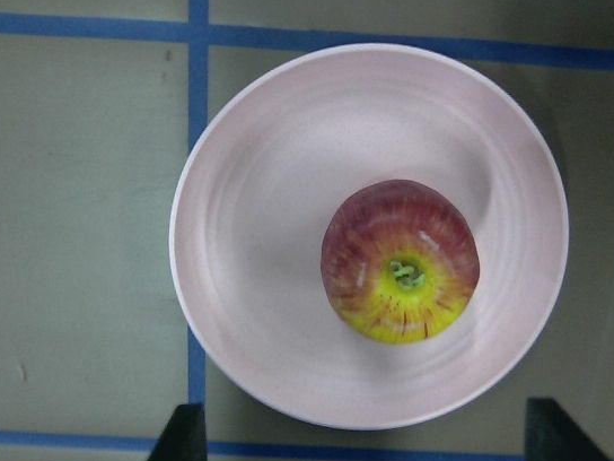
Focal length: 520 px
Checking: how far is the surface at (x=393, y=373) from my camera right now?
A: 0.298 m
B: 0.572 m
A
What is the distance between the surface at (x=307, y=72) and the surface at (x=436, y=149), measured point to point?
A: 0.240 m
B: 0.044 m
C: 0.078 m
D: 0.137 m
C
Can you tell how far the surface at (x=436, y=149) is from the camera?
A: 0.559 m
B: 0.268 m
B
